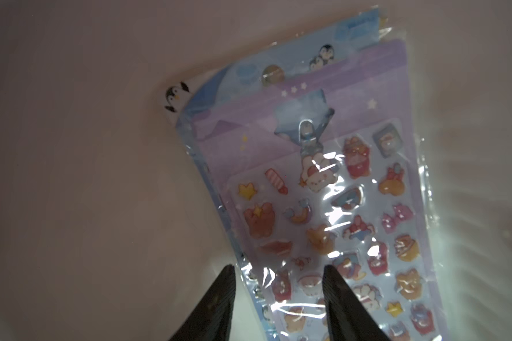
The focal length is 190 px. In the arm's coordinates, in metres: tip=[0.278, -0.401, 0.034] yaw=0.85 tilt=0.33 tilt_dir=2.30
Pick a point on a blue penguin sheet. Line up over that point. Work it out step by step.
Blue penguin sheet: at (254, 67)
Where the gripper would land: (275, 254)
Gap right in the picture ≈ -0.009 m
Gap up in the picture ≈ 0.094 m
Picture right, in the arm's axes = (cos(yaw), sin(yaw)) = (cos(0.85), sin(0.85)) = (0.660, 0.751)
Picture up, in the arm's axes = (-sin(yaw), cos(yaw)) = (-0.751, 0.660)
Move = gap right * picture right + gap up * picture up = -0.009 * (0.660, 0.751) + 0.094 * (-0.751, 0.660) = (-0.077, 0.055) m
Goal = tip + move = (0.278, -0.401) + (-0.077, 0.055) = (0.201, -0.346) m
Distance to move = sqrt((-0.077)^2 + 0.055^2) = 0.095 m
Lined up to begin with (within 0.02 m)? 0.095 >= 0.02, so no
